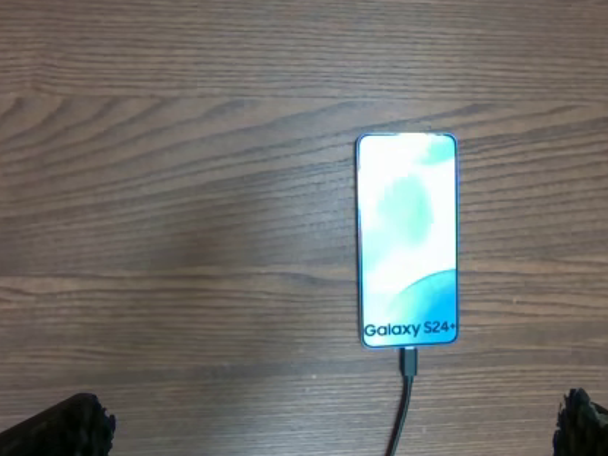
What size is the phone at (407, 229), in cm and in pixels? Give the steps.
Real span: about 15.6 cm
Opposite edges: (407, 133), (407, 345)
Apparent span = 345 - 133 = 212 px
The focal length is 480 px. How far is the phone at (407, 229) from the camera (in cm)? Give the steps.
Distance = focal length * real span / apparent span = 480 * 15.6 / 212 = 35.3 cm
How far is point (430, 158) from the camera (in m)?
0.347
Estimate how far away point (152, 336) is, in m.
0.340
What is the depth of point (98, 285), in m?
0.333
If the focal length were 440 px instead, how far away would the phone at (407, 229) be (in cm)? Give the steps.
Distance = focal length * real span / apparent span = 440 * 15.6 / 212 = 32.4 cm
